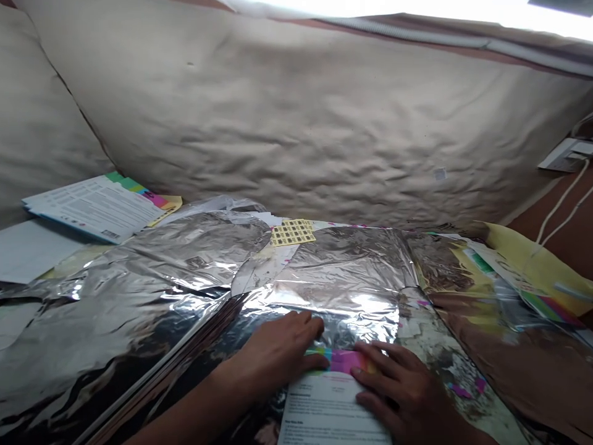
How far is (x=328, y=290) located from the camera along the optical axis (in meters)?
0.41

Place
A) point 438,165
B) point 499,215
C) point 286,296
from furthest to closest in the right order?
point 499,215 → point 438,165 → point 286,296

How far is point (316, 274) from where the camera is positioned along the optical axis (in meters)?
0.45

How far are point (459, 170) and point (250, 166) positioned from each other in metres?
0.55

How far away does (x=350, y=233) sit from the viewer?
608mm

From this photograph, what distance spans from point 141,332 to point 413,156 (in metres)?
0.70

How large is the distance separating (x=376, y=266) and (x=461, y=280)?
254mm

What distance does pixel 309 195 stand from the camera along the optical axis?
578mm

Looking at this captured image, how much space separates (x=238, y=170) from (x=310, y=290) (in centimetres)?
44.6

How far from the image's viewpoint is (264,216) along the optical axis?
640 mm

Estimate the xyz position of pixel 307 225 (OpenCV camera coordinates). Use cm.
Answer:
(3.9, 1.4, 62.8)

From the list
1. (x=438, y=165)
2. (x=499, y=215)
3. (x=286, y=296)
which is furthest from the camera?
(x=499, y=215)

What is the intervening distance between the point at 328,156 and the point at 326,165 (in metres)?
0.03

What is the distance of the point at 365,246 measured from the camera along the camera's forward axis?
554 millimetres

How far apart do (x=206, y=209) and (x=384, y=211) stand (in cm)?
55.0

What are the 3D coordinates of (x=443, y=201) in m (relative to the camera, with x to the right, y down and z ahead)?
(0.446, -0.085, 0.526)

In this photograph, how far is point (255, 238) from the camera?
552 mm

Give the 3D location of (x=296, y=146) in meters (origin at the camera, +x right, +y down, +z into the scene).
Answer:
(0.003, -0.243, 0.471)

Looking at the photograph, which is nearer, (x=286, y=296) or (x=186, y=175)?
(x=286, y=296)

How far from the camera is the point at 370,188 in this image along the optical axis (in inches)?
20.61

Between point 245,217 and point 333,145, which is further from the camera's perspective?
point 245,217

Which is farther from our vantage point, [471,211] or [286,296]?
[471,211]

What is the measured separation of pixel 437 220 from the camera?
0.59m
